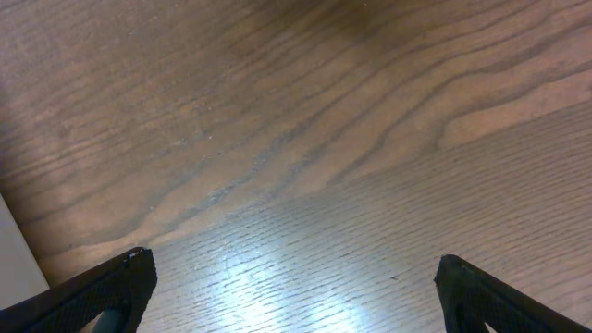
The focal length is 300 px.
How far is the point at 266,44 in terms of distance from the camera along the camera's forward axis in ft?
0.66

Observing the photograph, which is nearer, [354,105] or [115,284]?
[115,284]

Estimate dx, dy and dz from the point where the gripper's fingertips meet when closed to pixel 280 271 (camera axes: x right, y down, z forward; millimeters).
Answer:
(-9, 45, 129)

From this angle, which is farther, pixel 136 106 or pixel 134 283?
pixel 136 106

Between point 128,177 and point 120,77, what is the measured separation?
2.80 inches

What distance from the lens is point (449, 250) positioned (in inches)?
8.48

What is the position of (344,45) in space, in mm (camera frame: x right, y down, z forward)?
(34, -79, 199)

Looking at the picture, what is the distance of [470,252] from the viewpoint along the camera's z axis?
215mm

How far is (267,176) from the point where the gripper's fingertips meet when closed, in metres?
0.12

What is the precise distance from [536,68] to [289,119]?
0.17 meters

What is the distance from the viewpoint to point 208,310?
0.23 meters

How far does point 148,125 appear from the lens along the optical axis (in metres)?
0.21

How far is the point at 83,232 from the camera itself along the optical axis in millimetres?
228

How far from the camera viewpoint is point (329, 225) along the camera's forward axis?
8.55 inches

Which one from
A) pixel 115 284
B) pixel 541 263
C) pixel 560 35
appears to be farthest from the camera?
pixel 541 263

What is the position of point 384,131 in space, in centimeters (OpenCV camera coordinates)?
(6.2, -2.3, 20.5)

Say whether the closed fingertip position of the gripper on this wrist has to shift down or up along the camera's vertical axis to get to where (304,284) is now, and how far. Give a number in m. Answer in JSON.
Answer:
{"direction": "down", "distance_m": 0.055}

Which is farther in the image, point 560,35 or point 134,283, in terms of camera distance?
point 560,35

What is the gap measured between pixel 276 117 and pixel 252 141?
0.02 metres

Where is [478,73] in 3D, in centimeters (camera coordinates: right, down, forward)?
(12.2, -6.1, 19.6)

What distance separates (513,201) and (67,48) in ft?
1.08

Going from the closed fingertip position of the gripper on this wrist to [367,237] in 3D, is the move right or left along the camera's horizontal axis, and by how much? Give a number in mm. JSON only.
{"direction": "right", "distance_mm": 54}

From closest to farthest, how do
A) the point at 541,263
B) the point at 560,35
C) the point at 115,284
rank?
1. the point at 115,284
2. the point at 560,35
3. the point at 541,263

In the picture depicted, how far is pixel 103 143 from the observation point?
8.52 inches

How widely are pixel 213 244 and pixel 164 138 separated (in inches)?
3.37

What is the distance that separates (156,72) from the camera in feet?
0.68

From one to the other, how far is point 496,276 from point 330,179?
0.461 ft
